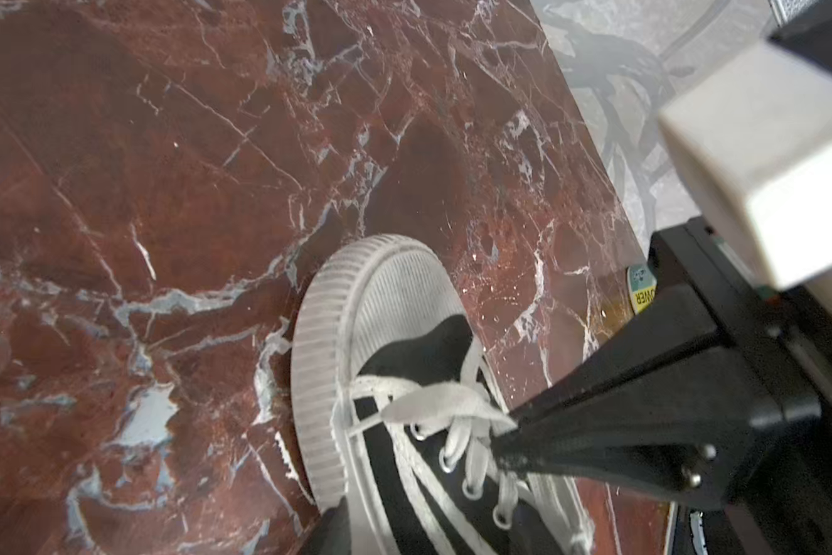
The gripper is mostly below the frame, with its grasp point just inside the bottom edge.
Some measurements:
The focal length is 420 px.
(1) For the sneaker, what's the left/right correction for the gripper? Give it in mm.
Solution: 8 millimetres left.
